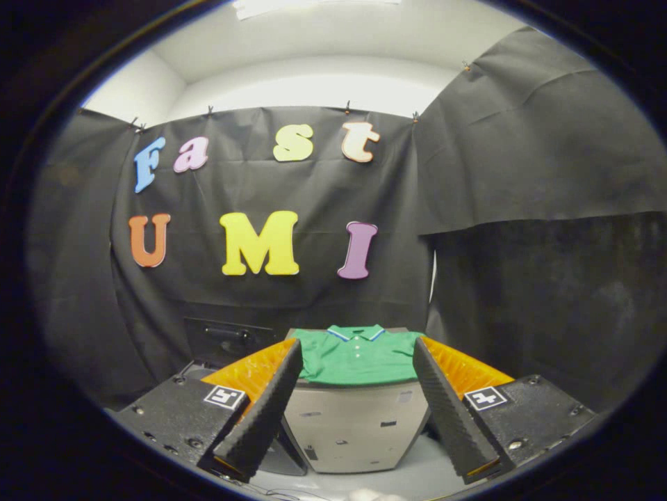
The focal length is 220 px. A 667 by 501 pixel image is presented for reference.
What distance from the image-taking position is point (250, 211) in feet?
3.091

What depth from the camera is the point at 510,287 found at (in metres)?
0.490

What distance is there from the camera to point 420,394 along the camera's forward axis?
354 millimetres

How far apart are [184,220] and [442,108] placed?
130.9 centimetres

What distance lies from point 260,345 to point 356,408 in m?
0.419

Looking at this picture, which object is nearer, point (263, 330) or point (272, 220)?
point (263, 330)

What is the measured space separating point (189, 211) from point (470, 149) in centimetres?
121.3

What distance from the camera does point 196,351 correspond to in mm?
636

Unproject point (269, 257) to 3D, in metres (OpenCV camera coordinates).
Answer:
(-0.279, 0.032, 0.952)

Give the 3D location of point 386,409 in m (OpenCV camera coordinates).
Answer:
(0.098, 0.392, 0.350)

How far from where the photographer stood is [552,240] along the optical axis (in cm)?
34.0

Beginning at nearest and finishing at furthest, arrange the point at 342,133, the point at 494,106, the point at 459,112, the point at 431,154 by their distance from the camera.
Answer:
the point at 494,106, the point at 459,112, the point at 431,154, the point at 342,133

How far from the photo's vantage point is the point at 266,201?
0.946m

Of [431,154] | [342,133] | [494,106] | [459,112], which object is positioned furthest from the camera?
[342,133]

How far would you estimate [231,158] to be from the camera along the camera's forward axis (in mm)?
922

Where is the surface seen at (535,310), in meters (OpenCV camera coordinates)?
(0.524, 0.186, 0.385)

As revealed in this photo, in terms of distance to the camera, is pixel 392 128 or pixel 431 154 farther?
pixel 392 128

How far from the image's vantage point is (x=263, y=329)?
0.648m

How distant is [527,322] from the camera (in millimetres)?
406

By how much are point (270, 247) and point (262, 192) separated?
28.5 cm

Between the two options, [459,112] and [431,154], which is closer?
[459,112]

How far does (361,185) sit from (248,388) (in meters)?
0.998

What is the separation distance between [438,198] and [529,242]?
0.425m
